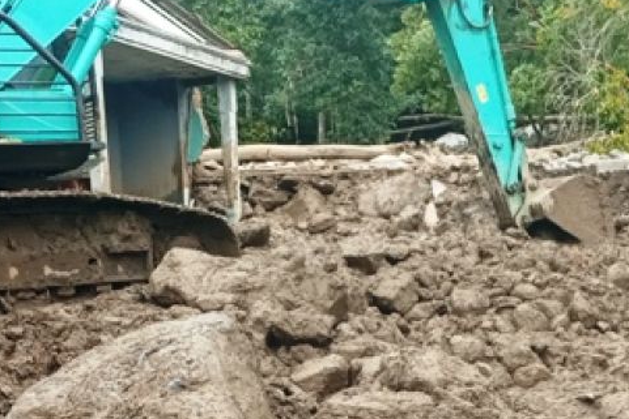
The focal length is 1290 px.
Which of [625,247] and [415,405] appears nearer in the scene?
[415,405]

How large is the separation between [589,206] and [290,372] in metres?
5.21

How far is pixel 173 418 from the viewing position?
4909mm

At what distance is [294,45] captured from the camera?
2332 centimetres

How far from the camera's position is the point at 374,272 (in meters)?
8.98

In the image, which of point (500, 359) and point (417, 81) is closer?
point (500, 359)

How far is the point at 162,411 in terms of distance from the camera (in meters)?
4.93

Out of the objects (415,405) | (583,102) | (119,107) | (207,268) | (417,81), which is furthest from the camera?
(417,81)

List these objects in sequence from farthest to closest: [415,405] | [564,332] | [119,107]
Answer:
1. [119,107]
2. [564,332]
3. [415,405]

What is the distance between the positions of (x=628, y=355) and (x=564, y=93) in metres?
13.5

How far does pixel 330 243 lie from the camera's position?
10.1 m

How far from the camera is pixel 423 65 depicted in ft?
77.1

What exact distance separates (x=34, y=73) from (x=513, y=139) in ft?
13.1

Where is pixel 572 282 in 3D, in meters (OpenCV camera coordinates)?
(1.85, 0.52, 9.13)

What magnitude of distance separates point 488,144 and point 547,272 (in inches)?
48.3

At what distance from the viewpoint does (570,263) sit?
31.6 ft

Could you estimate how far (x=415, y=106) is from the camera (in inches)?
994

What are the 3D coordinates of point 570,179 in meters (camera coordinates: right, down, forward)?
(2.19, -0.26, 10.94)

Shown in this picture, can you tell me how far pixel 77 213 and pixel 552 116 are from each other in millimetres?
15123

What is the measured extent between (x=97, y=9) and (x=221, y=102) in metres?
5.41

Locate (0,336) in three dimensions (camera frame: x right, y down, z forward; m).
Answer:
(-1.48, 0.60, 6.20)

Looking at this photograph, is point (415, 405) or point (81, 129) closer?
point (415, 405)

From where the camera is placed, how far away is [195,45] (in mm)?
13320
